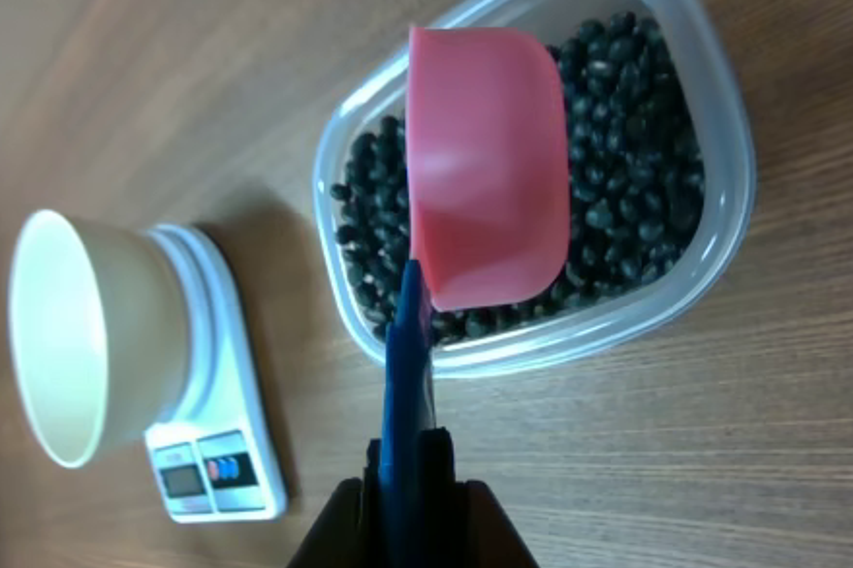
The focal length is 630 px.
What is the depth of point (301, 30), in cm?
37.7
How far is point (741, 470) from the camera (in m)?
0.229
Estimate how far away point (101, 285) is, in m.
0.356
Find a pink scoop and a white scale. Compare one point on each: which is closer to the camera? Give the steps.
Pink scoop: pixel (487, 119), depth ≈ 13.7 cm
White scale: pixel (206, 439), depth ≈ 44.2 cm
Depths: 13.7 < 44.2
Answer: pink scoop
